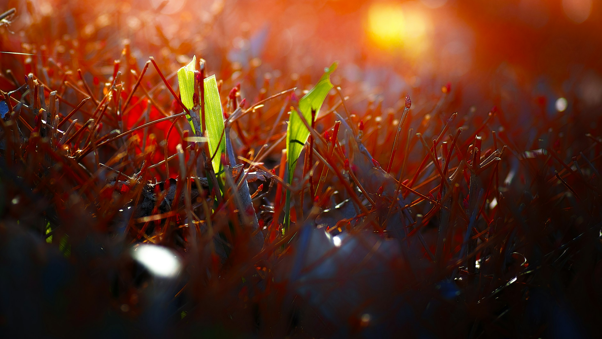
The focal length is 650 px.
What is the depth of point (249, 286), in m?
0.156
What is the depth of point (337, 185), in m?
0.179
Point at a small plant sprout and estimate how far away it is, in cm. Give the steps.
Pixel: (302, 128)
Edges: (286, 230), (333, 62)
Size in pixels = √((333 - 286)² + (230 - 62)²) = 174 px
Real size ≈ 4.5 cm
Depth = focal length × real size / size in pixels = 650 × 4.5 / 174 = 16.8 cm
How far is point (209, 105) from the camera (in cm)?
17.0
